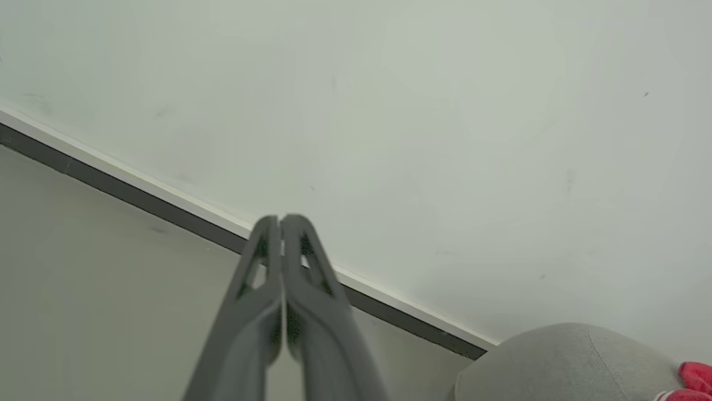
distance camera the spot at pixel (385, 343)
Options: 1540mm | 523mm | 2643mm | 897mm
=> 897mm
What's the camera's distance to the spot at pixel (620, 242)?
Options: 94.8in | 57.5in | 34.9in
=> 34.9in
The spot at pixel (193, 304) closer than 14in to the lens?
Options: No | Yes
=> No
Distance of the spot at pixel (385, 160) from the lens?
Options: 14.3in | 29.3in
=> 29.3in
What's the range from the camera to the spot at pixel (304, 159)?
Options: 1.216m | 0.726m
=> 0.726m
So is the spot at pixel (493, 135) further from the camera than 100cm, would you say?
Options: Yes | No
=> No
